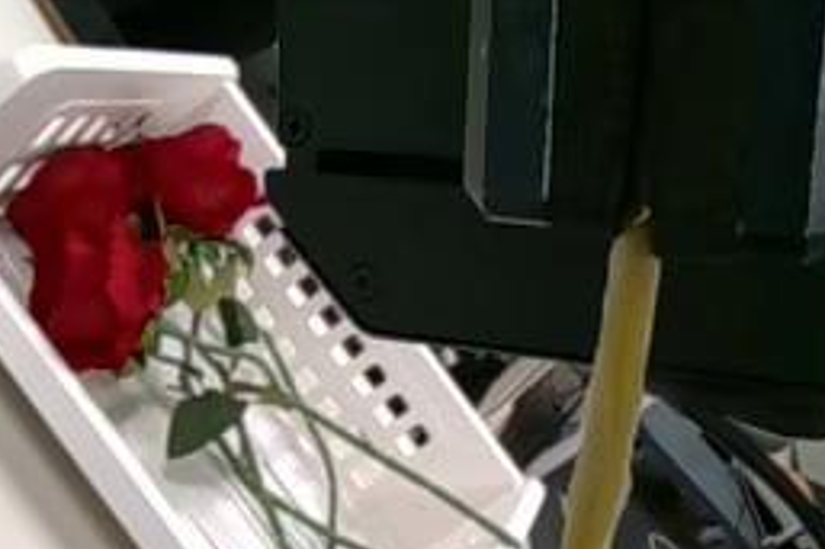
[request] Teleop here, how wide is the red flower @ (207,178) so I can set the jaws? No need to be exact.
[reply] 5 cm.
